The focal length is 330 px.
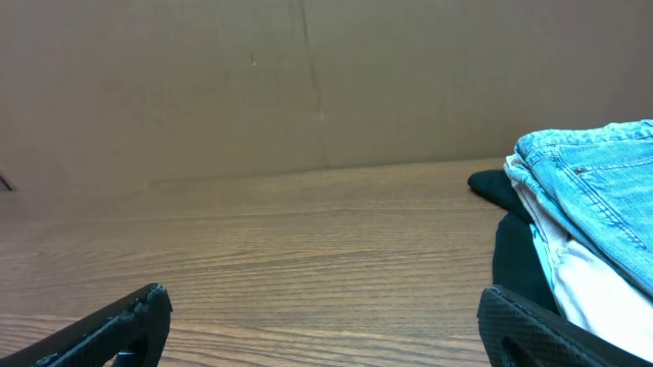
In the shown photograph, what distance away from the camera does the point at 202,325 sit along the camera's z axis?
0.34 meters

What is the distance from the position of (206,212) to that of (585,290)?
51.5cm

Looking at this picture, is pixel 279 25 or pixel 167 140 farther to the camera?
pixel 167 140

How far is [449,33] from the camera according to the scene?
0.51 metres

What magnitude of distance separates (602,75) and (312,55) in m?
0.46

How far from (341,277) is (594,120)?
511 mm

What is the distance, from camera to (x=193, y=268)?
1.412 ft

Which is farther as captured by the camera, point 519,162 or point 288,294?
point 519,162

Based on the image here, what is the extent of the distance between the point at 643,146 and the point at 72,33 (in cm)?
86.7

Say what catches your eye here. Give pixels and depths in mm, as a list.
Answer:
- denim (602,167): 352 mm
- plain brown wall (305,83): 580 mm
- black garment (515,254): 348 mm

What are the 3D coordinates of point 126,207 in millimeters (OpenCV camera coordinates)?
(-386, 50, 642)

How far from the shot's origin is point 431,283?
0.34 metres

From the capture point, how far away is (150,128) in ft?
2.20

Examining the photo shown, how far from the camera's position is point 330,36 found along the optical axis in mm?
535

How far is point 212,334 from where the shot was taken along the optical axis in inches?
12.90

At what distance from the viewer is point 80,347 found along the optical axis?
0.06 metres

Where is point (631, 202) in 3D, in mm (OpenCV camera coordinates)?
(290, 19, 309)

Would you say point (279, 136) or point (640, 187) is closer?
point (640, 187)
